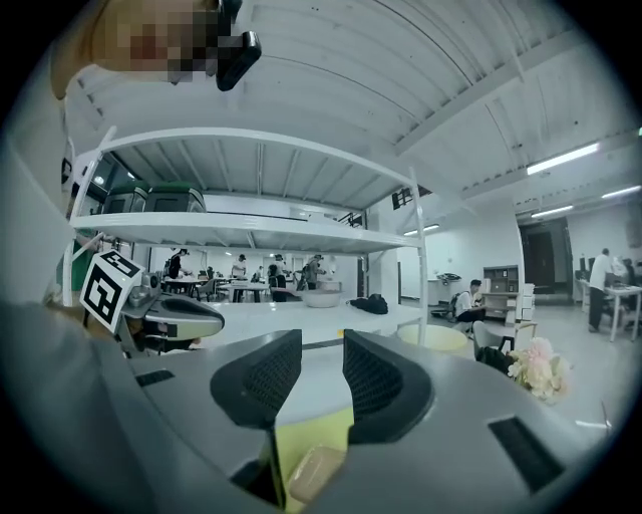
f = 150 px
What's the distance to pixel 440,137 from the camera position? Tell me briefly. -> Measured from the camera, pixel 440,137 is 1.31 metres away.
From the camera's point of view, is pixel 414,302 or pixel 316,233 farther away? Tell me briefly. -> When pixel 316,233 and pixel 414,302 are compared by camera distance, the farther is pixel 414,302.
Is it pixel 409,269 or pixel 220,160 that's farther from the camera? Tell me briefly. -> Checking pixel 409,269 against pixel 220,160, the farther from the camera turns out to be pixel 409,269.
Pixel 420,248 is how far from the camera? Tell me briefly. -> From where the picture was taken, pixel 420,248 is about 0.85 metres away.
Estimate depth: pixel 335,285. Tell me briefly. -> The z-distance from the camera to pixel 335,285 is 3.91 metres.
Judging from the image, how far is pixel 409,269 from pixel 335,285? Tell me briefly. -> The 3D distance between pixel 409,269 and pixel 335,285 comes to 2.76 metres.
